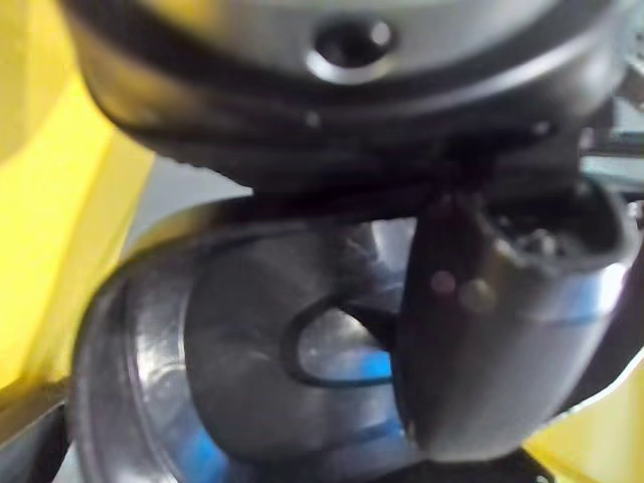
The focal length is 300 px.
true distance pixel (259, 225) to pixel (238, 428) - 7 centimeters
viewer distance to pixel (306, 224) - 6 centimeters
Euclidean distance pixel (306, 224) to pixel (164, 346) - 6 centimeters
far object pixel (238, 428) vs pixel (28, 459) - pixel (28, 459)
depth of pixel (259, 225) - 6 centimeters
